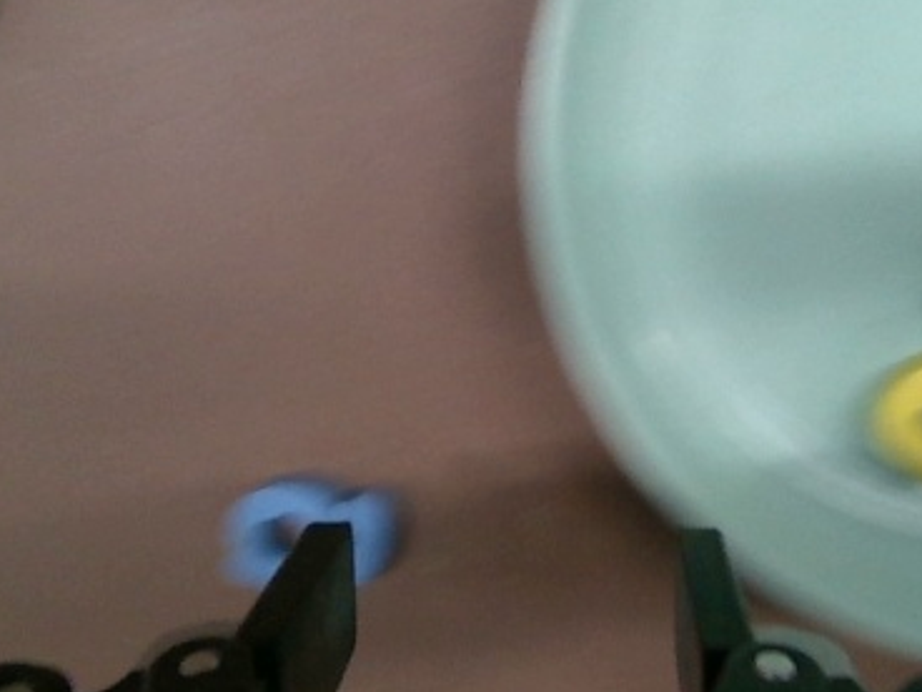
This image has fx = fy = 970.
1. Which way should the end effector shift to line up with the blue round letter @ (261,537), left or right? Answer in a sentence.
The blue round letter @ (261,537) is positioned to the gripper's left.
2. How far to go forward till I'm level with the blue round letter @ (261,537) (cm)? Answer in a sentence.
Along where the gripper points, the separation between its tips and the blue round letter @ (261,537) is 5 centimetres.
